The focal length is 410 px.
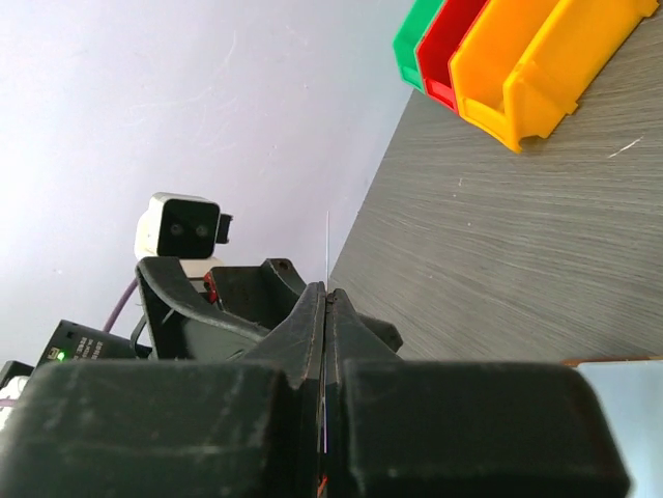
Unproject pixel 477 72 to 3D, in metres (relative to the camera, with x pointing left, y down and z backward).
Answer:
(-0.155, -0.190, -0.434)

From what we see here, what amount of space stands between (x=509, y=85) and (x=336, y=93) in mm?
424

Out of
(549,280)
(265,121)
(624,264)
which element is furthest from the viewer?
(265,121)

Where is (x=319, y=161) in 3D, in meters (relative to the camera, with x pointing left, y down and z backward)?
(0.024, -0.156, -0.729)

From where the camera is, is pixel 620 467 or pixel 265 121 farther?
pixel 265 121

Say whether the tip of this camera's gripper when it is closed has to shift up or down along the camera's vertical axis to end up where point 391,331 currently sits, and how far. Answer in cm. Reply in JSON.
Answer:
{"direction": "down", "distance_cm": 2.5}

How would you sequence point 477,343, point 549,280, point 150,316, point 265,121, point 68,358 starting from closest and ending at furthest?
1. point 150,316
2. point 68,358
3. point 549,280
4. point 477,343
5. point 265,121

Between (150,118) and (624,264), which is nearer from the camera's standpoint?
(624,264)

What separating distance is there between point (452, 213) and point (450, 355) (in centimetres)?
16.6

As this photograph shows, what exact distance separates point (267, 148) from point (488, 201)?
40.7 centimetres

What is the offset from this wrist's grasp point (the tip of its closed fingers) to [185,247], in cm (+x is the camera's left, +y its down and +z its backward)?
(9.8, -1.9, -12.9)

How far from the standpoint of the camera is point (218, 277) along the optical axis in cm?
25.9

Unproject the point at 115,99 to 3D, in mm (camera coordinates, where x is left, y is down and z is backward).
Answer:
(332, -228, -612)

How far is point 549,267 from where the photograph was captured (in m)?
0.33

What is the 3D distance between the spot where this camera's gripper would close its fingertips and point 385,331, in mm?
71

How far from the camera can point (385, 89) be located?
737 millimetres

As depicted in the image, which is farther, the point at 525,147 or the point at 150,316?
the point at 525,147

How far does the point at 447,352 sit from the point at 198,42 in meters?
0.58

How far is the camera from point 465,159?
0.49 m

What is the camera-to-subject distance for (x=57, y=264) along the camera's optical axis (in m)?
0.64

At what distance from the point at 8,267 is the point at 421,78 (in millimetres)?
676

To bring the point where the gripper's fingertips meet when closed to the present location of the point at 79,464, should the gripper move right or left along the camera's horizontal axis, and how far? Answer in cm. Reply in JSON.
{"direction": "left", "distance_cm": 1.6}

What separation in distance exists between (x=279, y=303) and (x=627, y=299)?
23.2 centimetres

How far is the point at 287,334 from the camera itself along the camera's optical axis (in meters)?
0.10

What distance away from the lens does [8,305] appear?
2.059 ft

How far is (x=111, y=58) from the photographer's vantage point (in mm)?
599

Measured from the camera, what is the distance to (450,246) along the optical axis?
45.2 centimetres
